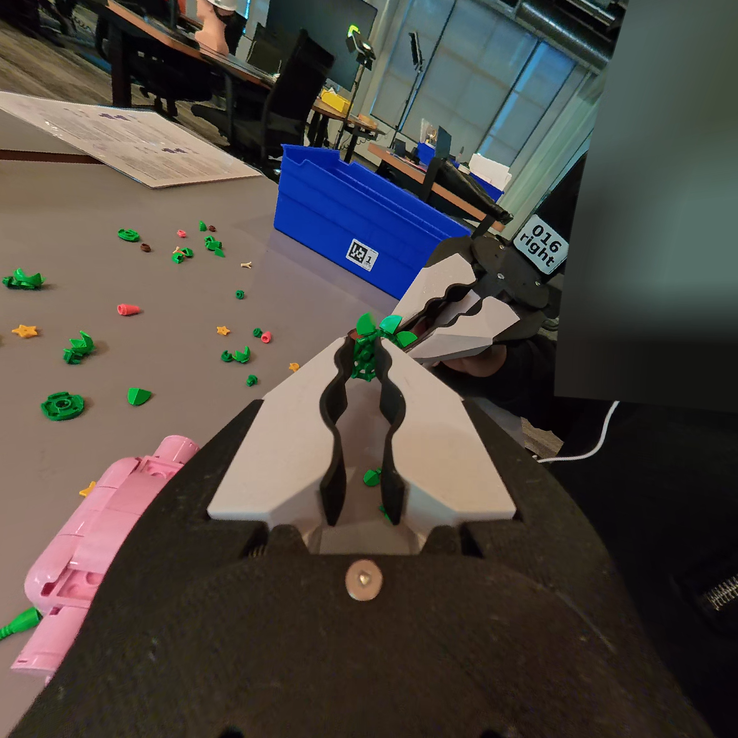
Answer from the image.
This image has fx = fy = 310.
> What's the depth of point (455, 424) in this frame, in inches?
Roughly 3.4 in from the viewpoint.
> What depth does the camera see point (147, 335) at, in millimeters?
Close to 221 mm.
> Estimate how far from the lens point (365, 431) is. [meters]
I'd say 0.248 m.
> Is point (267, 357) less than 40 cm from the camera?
Yes.
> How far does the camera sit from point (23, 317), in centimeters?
Estimated at 19.0 cm.
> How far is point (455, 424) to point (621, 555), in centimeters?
Straight line: 18.2 cm.
